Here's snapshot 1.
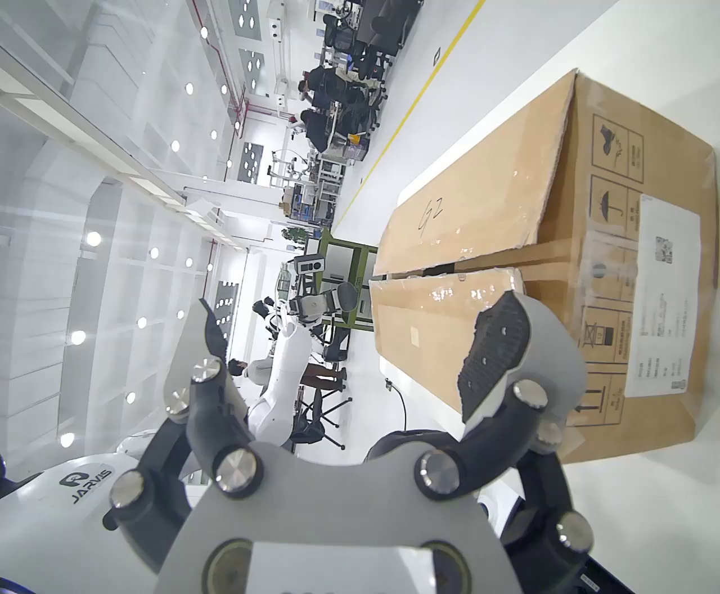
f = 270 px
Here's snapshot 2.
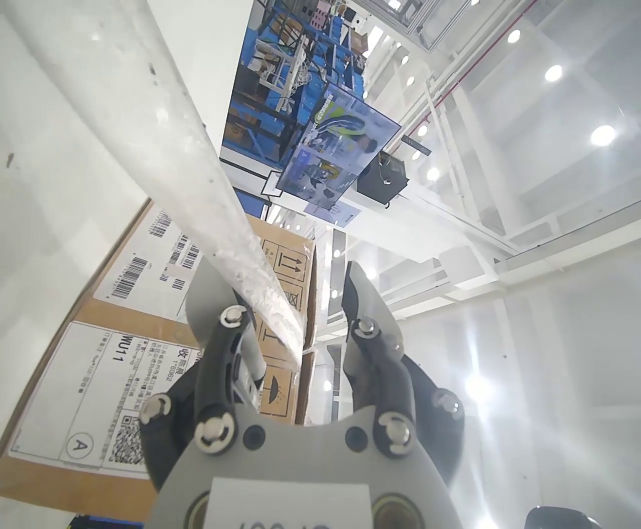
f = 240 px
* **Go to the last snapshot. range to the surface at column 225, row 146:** 318 centimetres.
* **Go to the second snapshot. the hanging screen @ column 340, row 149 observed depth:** 252 centimetres.
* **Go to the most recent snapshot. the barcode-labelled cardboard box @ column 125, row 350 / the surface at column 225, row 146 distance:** 361 centimetres.
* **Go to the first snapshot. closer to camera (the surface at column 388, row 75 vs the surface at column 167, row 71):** The surface at column 388, row 75.
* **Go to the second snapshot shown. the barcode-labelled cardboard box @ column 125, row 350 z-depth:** 16 centimetres.
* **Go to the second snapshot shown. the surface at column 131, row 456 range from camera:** 13 centimetres.
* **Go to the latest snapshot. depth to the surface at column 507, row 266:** 428 centimetres.
